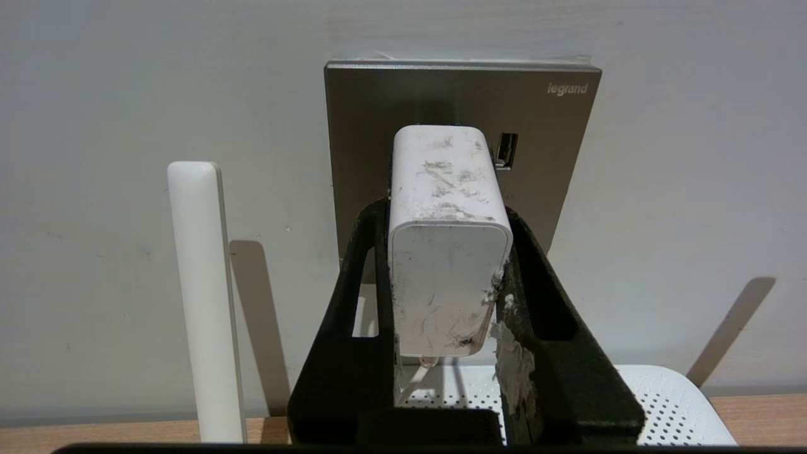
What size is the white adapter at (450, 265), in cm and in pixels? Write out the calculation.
Actual span ≈ 6.9 cm
Opposite edges: (450, 126), (450, 355)
Span in pixels = 355 - 126 = 229 px
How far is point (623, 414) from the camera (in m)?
0.07
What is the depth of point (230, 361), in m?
0.13
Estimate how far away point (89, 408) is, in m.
0.22
